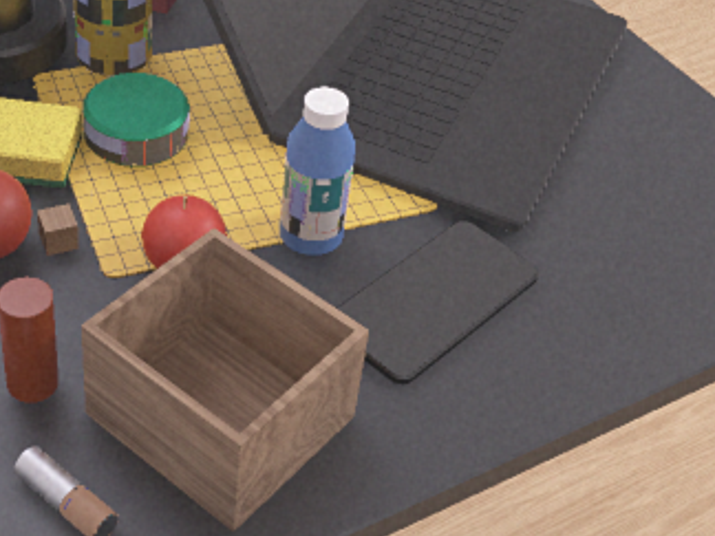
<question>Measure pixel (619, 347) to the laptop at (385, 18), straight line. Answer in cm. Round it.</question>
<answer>About 40 cm.</answer>
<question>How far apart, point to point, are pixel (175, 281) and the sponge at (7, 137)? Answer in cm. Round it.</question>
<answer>About 23 cm.</answer>
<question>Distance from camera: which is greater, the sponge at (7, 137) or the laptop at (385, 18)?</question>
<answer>The laptop.</answer>
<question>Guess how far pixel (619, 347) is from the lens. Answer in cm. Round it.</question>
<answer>About 91 cm.</answer>
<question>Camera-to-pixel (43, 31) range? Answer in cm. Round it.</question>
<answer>About 104 cm.</answer>
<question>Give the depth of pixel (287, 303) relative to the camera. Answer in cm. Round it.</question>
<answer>About 81 cm.</answer>
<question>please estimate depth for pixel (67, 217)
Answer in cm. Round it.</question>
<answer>About 91 cm.</answer>
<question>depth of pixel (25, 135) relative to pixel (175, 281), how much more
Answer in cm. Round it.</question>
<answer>About 14 cm.</answer>
